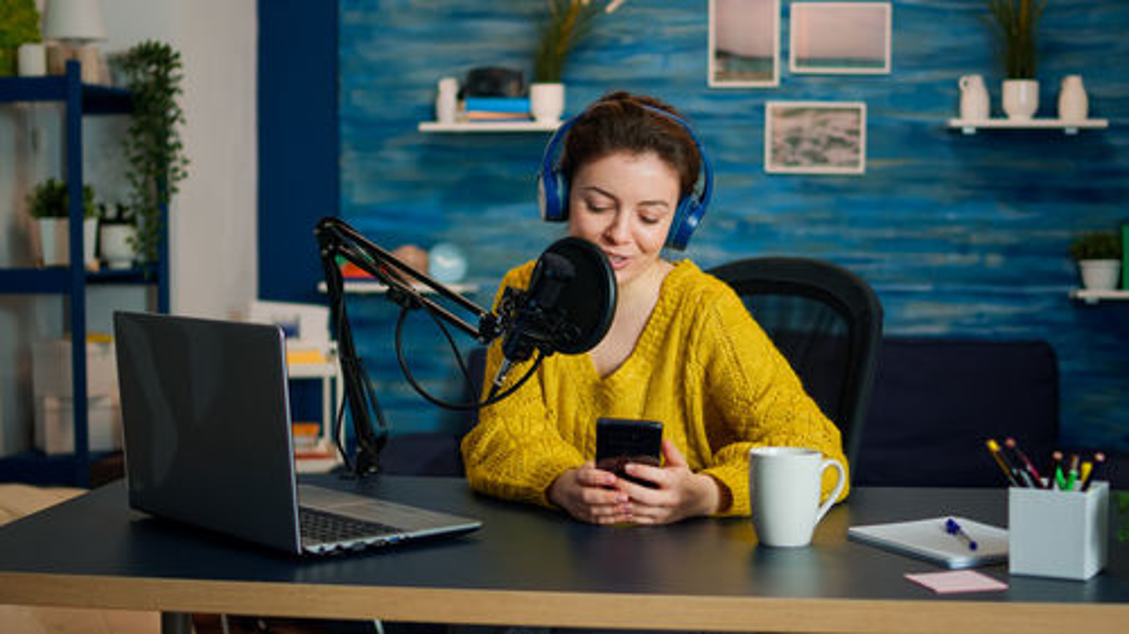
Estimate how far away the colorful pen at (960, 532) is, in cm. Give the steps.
Edge pixels: (945, 518), (975, 550)
Real size across the view ≈ 4.6 cm
Size in pixels = √((975 - 945)² + (550 - 518)²) = 44 px
Focal length ≈ 1260 px
Depth = focal length · real size / size in pixels = 1260 · 4.6 / 44 = 131.7 cm
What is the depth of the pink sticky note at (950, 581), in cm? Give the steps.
Edge pixels: (905, 575), (1007, 588)
Real size across the view ≈ 9.3 cm
Size in pixels = √((1007 - 905)² + (588 - 575)²) = 103 px
Depth = focal length · real size / size in pixels = 1260 · 9.3 / 103 = 113.8 cm
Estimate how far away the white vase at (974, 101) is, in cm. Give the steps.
Edge pixels: (974, 74), (974, 122)
Real size across the view ≈ 15.0 cm
Size in pixels = 122 - 74 = 48 px
Depth = focal length · real size / size in pixels = 1260 · 15.0 / 48 = 393.8 cm
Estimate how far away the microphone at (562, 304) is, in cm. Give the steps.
Edge pixels: (597, 246), (495, 390)
Real size across the view ≈ 16.6 cm
Size in pixels = √((597 - 495)² + (390 - 246)²) = 176 px
Depth = focal length · real size / size in pixels = 1260 · 16.6 / 176 = 118.8 cm
